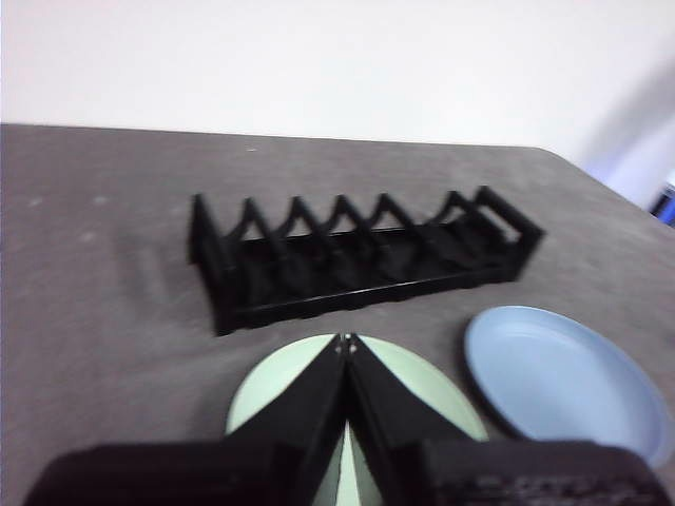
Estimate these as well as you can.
the spot at (473, 186) to the spot at (533, 191) straight line (cm): 13.3
lens-to-spot at (533, 191) distance (cm): 89.4
camera range to the spot at (473, 186) (cm): 84.7
depth of the spot at (605, 259) (cm): 74.3
distance from camera to the spot at (598, 90) (cm): 109.1
proximity winner the spot at (370, 23) vs the spot at (641, 76): spot at (370, 23)
